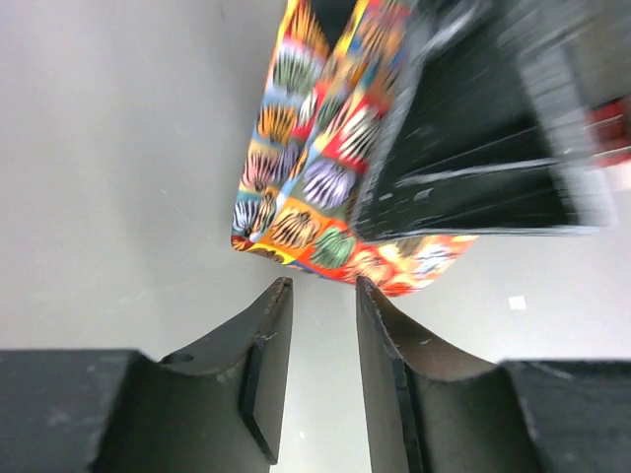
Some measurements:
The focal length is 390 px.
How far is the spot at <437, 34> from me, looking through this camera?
Depth: 8.5 centimetres.
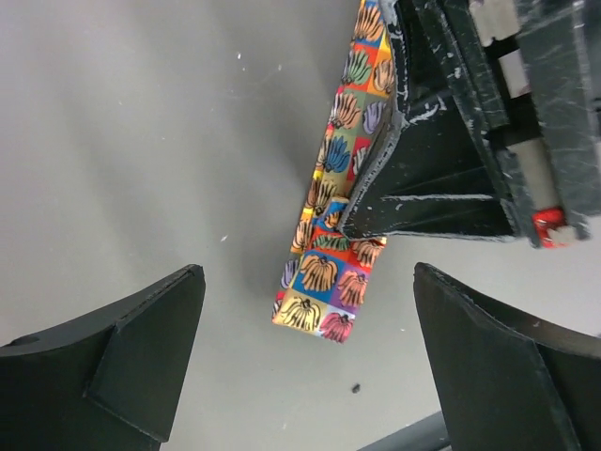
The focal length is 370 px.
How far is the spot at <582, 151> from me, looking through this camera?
Depth: 8.9 centimetres.
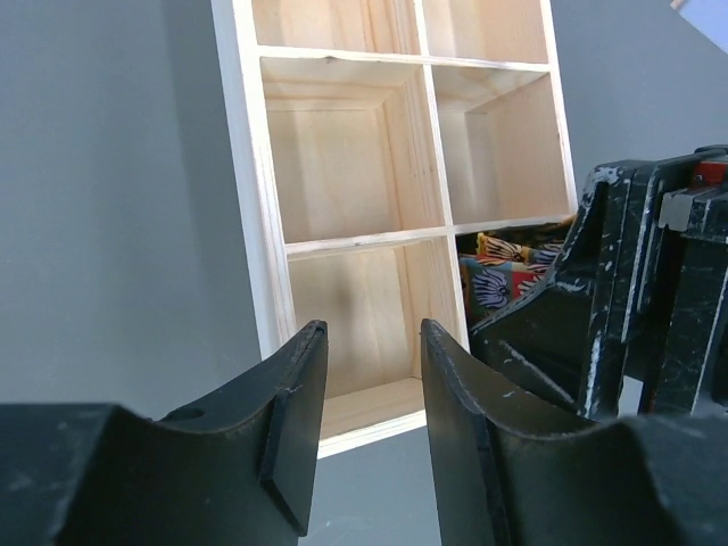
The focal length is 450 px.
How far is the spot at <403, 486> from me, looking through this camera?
Depth: 23.7 centimetres.
